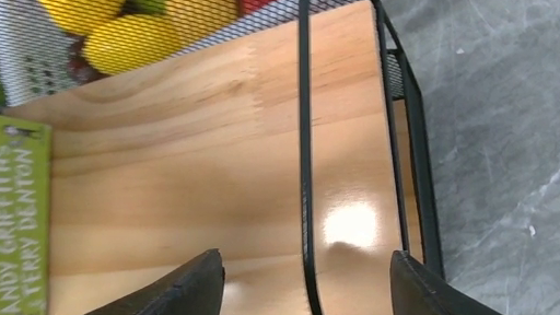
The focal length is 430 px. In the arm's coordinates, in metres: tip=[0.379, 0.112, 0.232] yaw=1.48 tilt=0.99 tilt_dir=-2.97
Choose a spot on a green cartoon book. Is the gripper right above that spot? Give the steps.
Green cartoon book: at (3, 150)
Spot straight below the gripper: (351, 256)
Error right in the image ≈ -0.190 m
Error up in the image ≈ 0.057 m
Image right, in the arm's axes = (cos(yaw), sin(yaw)) = (cos(1.48), sin(1.48)) = (0.091, 0.996)
Image up, in the arm's axes = (-sin(yaw), cos(yaw)) = (-0.996, 0.091)
Move = error right · image right + error up · image up = -0.190 · (0.091, 0.996) + 0.057 · (-0.996, 0.091) = (-0.074, -0.184) m
Goal = tip + move = (0.379, 0.112) + (-0.074, -0.184) = (0.305, -0.072) m
Distance to move = √((-0.074)² + (-0.184)²) = 0.198 m
Lined up (within 0.02 m)? 0.198 ≥ 0.02, so no
